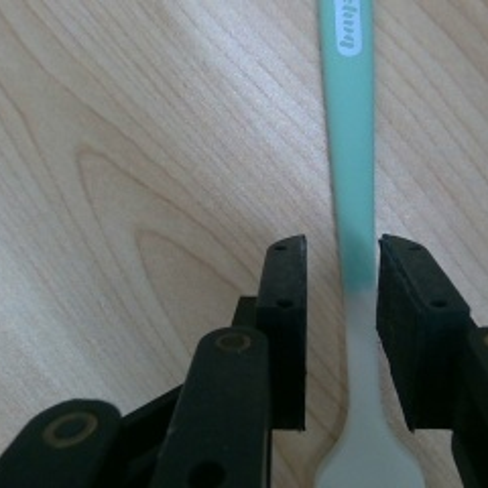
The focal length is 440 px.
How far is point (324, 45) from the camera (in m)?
0.126
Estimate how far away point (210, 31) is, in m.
0.127
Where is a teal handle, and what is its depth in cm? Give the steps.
Position in the image: (350, 118)
Edges: (331, 145), (373, 144)
Span in pixels = √((373 − 331)² + (145 − 144)²) = 42 px
Real span ≈ 1.2 cm
Depth = focal length × real span / span in pixels = 440 × 1.2 / 42 = 12.6 cm
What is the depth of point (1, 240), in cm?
12.5
